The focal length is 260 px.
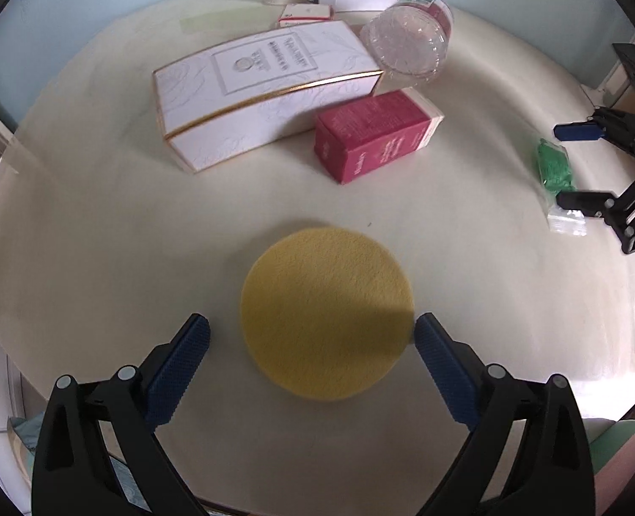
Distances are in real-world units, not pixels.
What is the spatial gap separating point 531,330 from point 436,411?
90 millimetres

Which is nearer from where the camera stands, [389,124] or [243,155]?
[389,124]

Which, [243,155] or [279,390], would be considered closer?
[279,390]

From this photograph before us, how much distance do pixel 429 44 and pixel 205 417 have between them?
0.28 metres

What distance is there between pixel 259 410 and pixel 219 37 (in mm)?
353

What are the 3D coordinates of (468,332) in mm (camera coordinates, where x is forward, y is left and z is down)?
(127, -86, 43)

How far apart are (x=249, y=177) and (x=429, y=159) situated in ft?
0.39

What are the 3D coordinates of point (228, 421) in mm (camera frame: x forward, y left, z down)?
(109, 45, 84)

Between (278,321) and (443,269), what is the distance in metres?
0.10

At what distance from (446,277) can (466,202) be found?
0.184 feet

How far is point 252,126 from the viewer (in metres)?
0.12

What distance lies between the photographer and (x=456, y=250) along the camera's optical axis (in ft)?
0.46

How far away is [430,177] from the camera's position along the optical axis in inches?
6.06

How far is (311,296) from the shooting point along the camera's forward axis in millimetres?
122

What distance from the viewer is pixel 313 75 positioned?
0.11 m

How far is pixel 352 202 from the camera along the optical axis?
0.14m

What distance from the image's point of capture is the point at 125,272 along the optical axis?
12.6 cm

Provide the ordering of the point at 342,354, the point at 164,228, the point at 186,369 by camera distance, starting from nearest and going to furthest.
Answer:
the point at 186,369 → the point at 342,354 → the point at 164,228

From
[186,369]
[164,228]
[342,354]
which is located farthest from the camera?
[164,228]

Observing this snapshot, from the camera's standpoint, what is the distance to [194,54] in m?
0.10

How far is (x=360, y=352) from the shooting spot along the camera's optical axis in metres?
0.12

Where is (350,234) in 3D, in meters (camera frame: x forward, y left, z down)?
(0.131, -0.017, -0.012)

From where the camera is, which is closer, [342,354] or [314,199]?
[342,354]
